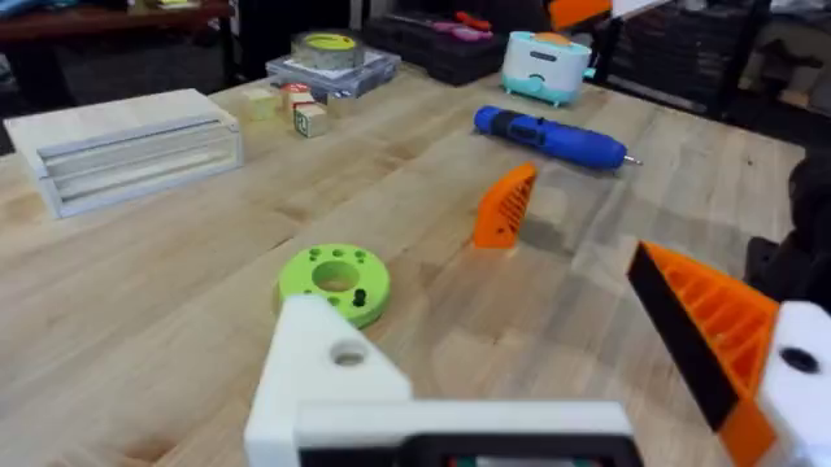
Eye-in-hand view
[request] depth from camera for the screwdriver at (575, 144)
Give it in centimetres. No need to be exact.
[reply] That's 61cm.
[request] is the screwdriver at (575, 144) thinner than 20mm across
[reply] no
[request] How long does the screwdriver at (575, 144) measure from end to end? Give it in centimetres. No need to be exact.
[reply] close to 24cm
